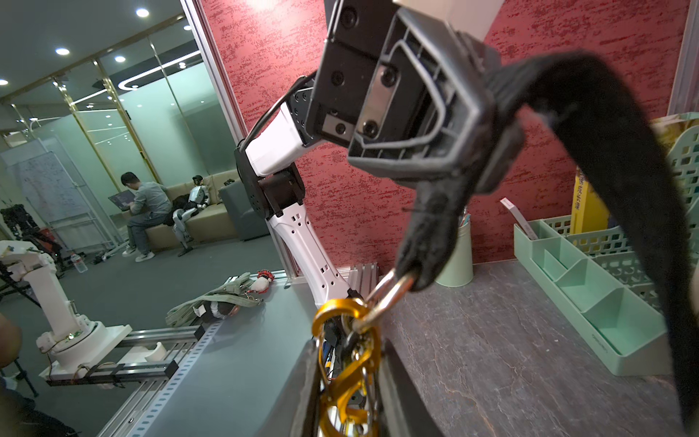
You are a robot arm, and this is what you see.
Across and up/down, how far is the strap at pixel (571, 88) from where the TCP is pointing?
=> right 4.9 cm, then up 8.7 cm
At what distance from the camera does the strap at pixel (571, 88) appear?
=> 5.4 cm
